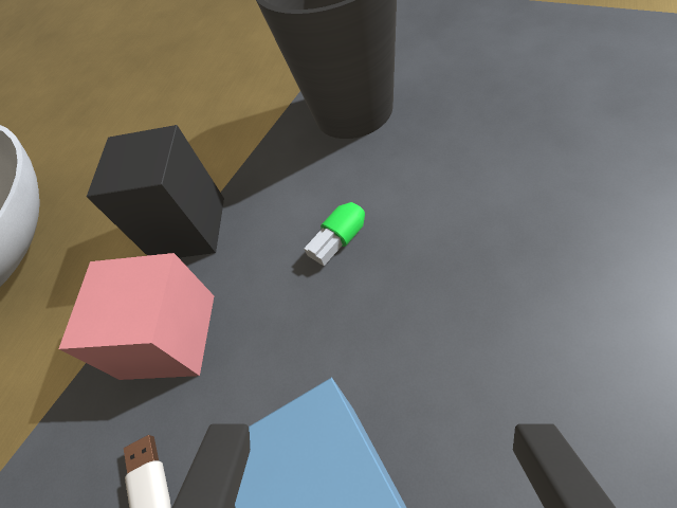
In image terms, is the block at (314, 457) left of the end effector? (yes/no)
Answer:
Yes
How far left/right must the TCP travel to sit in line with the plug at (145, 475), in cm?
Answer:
Left: 8.9 centimeters
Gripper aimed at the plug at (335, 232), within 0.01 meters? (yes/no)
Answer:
No
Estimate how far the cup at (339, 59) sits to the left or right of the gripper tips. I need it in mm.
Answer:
Left: 11 millimeters
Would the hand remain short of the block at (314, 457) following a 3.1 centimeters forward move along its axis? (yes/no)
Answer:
No
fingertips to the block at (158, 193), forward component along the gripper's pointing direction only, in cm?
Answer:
Roughly 10.7 centimeters
